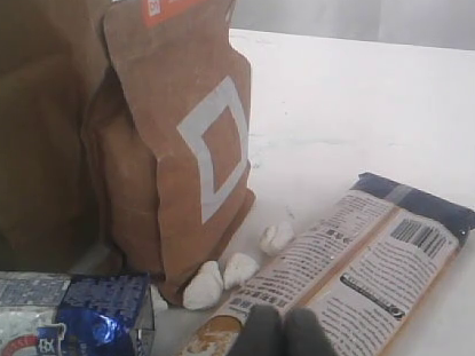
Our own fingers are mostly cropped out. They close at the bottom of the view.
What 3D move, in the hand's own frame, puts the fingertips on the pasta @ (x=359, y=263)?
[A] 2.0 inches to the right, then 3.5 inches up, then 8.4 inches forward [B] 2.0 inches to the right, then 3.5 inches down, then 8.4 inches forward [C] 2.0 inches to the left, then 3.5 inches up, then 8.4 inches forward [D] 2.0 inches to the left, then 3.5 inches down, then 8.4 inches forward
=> B
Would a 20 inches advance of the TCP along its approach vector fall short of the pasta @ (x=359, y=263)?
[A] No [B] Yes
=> A
